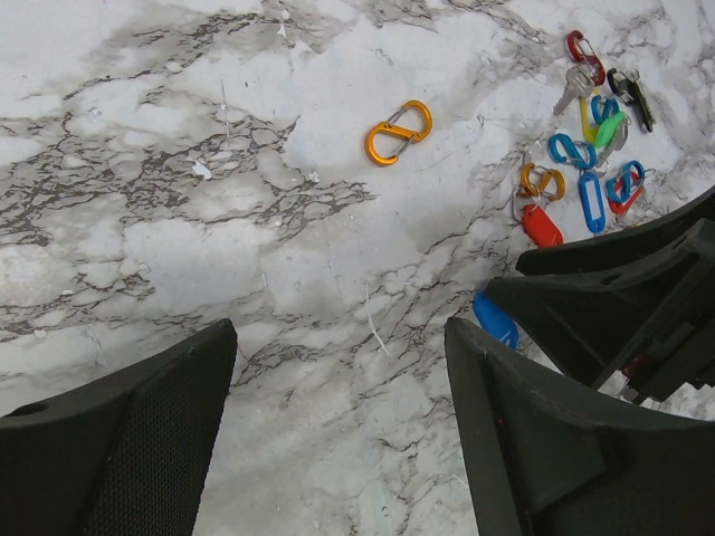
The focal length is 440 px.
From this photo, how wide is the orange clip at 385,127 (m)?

0.019 meters.

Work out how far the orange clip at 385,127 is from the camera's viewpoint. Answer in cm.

24.5 centimeters.

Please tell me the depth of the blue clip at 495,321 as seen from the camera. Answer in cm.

27.8 centimeters.

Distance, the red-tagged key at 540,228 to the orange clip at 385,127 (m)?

0.137 meters.

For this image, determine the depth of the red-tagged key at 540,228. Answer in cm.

30.6 centimeters.

